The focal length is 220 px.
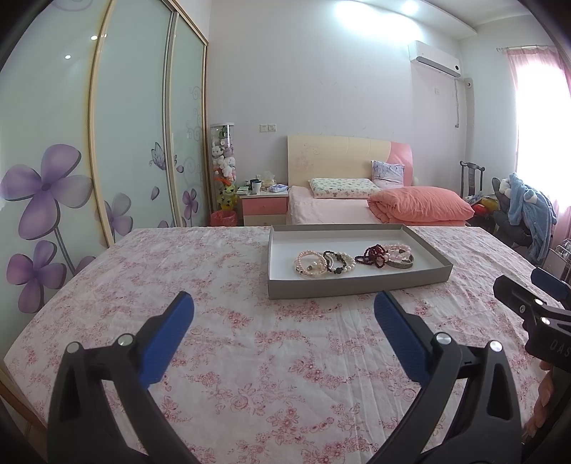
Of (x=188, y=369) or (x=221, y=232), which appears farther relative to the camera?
(x=221, y=232)

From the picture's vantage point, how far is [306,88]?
199.6cm

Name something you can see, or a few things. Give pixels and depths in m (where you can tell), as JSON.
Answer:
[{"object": "dark red bead bracelet", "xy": [371, 254]}, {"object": "orange quilt", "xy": [421, 207], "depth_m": 1.187}, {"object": "silver bangle", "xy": [401, 264]}, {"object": "pink pearl bracelet", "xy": [307, 263]}, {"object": "nightstand", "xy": [264, 205], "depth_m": 2.120}, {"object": "floral cloth", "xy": [249, 338], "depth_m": 0.241}]

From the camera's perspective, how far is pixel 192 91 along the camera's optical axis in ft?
5.438

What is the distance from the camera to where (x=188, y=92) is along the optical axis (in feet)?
5.176

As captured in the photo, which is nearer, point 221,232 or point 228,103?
point 221,232

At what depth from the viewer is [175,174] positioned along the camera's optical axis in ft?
4.938

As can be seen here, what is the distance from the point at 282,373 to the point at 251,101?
8.004 ft

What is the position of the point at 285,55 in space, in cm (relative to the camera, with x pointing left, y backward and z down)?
(-0.9, -183.0, -194.6)

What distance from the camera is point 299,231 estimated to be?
1.613 feet

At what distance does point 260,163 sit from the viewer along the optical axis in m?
2.306

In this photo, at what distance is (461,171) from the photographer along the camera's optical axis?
1935 millimetres

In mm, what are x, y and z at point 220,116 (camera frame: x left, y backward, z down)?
(695, -2081, -1270)

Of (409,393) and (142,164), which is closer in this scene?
(409,393)

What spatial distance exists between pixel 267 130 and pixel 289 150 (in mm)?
327

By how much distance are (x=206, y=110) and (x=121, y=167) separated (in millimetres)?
1511

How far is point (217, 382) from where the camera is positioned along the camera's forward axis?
0.180 metres

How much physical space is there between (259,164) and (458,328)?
2.333 m
